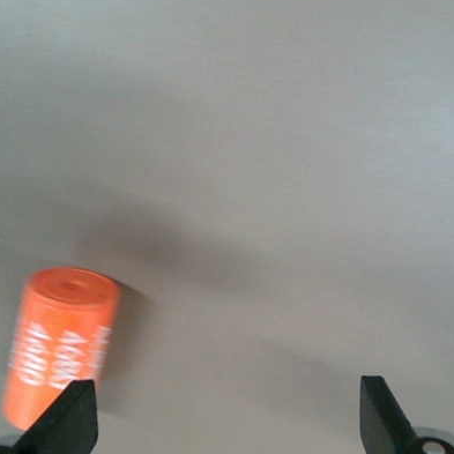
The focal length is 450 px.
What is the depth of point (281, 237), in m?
0.260
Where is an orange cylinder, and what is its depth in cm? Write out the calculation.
Position in the image: (68, 303)
Edge pixels: (14, 339), (102, 361)
Size in the image = √((102 - 14)² + (361 - 339)²) = 91 px
Physical size ≈ 4.7 cm
Depth = focal length × physical size / size in the image = 450 × 4.7 / 91 = 23.2 cm
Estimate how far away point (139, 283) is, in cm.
26.8
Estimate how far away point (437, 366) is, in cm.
27.8
